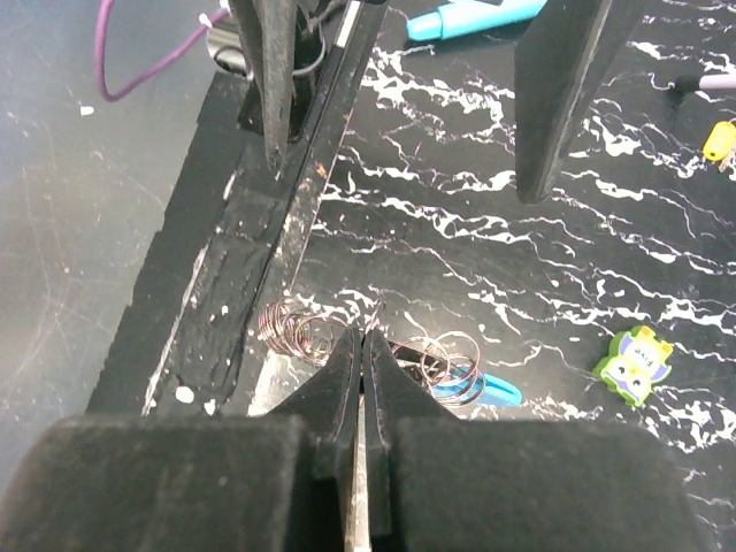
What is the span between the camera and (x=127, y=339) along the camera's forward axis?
0.45 m

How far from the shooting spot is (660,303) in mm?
464

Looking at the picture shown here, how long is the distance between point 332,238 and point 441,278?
0.389 ft

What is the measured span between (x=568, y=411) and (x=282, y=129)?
0.42 metres

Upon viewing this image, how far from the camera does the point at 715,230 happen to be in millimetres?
478

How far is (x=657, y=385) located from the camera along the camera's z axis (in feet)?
1.48

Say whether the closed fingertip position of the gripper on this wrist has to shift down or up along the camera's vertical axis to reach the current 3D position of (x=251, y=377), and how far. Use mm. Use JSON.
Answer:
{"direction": "down", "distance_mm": 77}

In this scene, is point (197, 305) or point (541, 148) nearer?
point (541, 148)

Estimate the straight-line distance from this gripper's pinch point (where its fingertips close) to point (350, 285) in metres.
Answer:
0.31

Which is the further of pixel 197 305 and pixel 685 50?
pixel 685 50

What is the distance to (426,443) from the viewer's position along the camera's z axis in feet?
0.11

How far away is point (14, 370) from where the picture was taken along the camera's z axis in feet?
1.44

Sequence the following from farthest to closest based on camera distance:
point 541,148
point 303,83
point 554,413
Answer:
point 303,83 > point 554,413 > point 541,148

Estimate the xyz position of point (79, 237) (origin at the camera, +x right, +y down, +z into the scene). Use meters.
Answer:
(-0.298, -0.045, 0.462)

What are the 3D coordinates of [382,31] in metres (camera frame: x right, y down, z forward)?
(0.016, -0.281, 0.506)

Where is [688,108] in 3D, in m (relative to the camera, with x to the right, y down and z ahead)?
(0.358, -0.192, 0.499)

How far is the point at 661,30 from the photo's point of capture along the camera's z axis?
0.51 meters

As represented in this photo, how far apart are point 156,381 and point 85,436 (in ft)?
1.50

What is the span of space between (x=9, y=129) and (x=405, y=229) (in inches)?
17.24

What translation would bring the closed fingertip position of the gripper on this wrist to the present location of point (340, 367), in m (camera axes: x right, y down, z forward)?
(-0.005, 0.001, -0.043)

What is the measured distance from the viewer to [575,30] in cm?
13.9

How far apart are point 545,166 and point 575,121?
0.053 ft

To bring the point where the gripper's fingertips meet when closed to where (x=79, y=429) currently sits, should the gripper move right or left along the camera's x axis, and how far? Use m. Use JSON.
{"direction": "left", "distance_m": 0.020}

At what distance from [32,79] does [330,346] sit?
43.8 cm

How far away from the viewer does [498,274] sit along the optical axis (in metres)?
0.47

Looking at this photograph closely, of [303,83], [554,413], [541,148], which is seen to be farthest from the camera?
[303,83]

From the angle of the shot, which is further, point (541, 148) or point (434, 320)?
point (434, 320)
